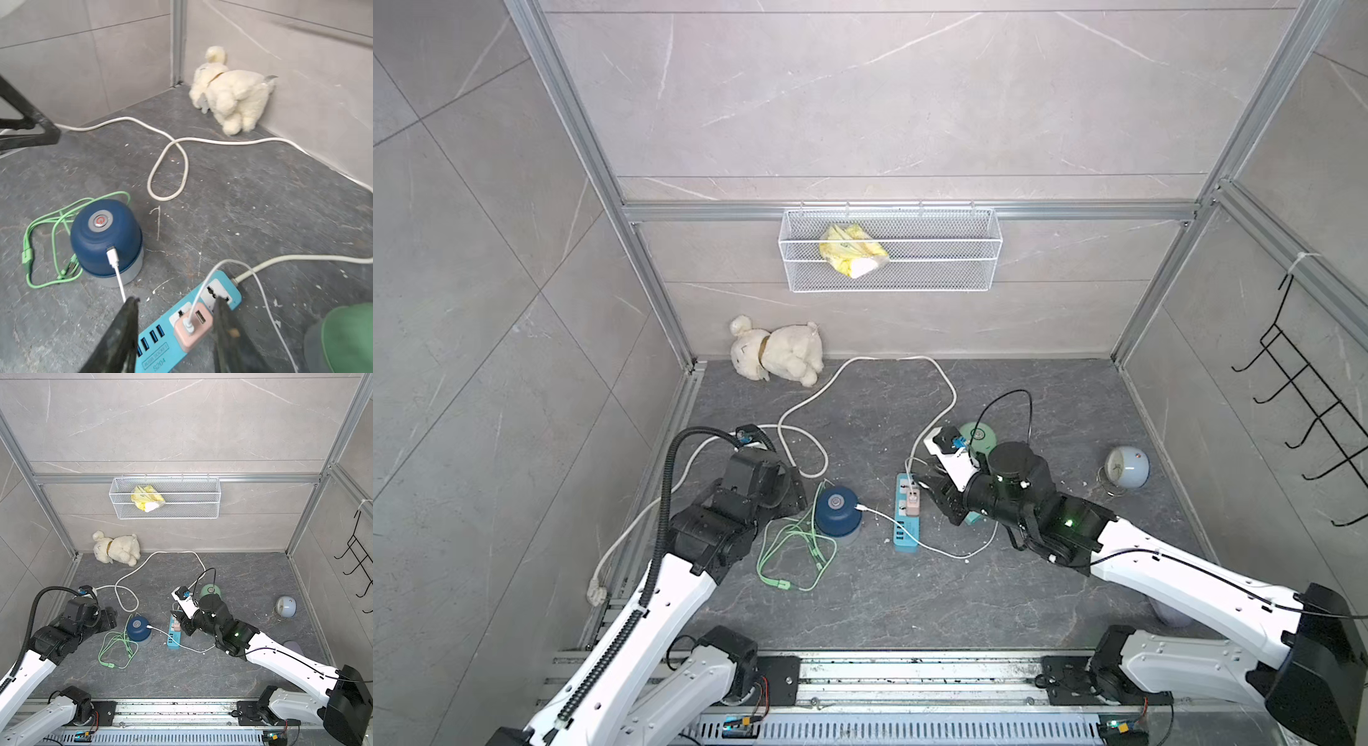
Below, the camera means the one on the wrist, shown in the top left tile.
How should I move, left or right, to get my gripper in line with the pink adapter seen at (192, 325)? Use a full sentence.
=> To reach the pink adapter seen at (192, 325), the hand has to go right.
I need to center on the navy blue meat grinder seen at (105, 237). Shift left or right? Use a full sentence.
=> Relative to my fingers, the navy blue meat grinder seen at (105, 237) is on my left.
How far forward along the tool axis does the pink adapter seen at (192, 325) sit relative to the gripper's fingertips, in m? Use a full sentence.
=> The forward offset of the pink adapter seen at (192, 325) from the gripper's fingertips along the approach axis is 0.074 m.
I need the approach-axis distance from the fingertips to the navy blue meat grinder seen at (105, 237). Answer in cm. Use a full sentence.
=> In the pointing direction, the distance still to close between the jaws and the navy blue meat grinder seen at (105, 237) is 13.2 cm.
